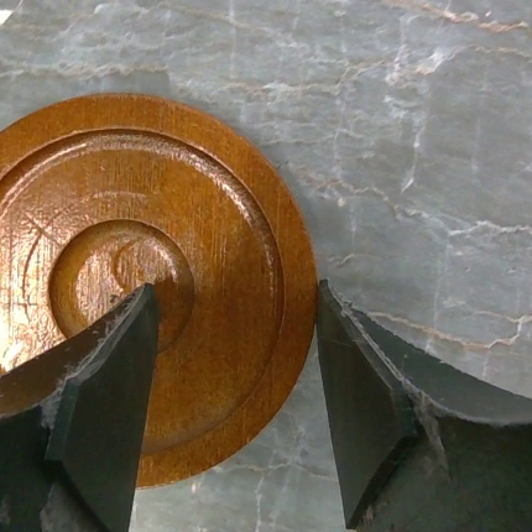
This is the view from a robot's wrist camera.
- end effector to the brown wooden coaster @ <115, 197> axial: 2.2 cm.
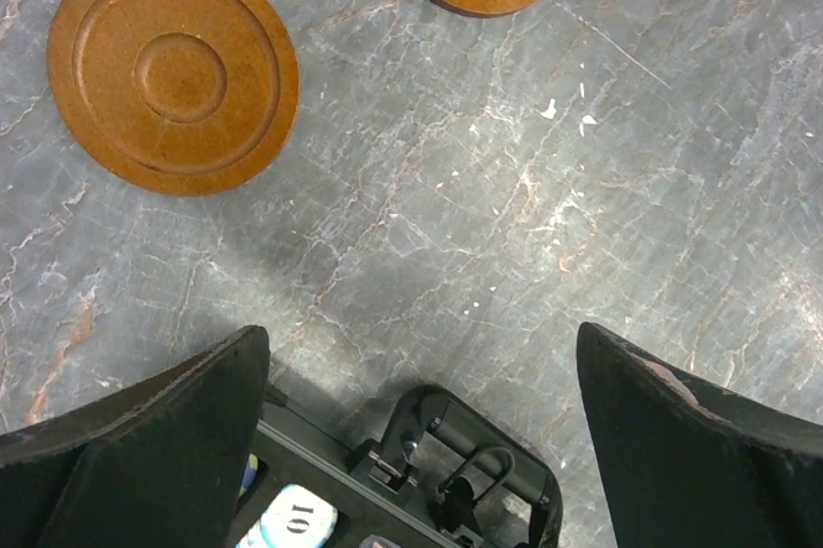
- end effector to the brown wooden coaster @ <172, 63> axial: 15.4 cm.
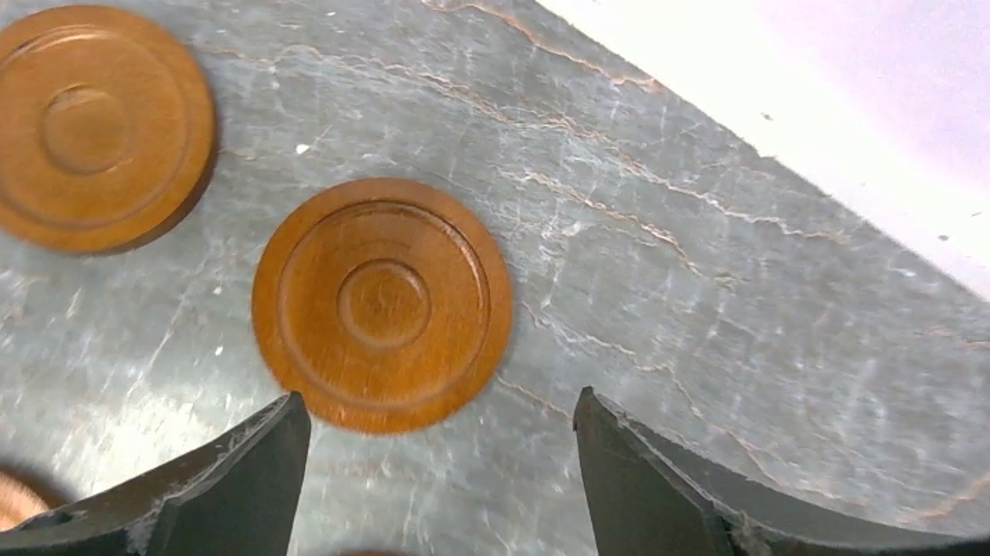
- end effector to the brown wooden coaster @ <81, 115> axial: 15.8 cm.
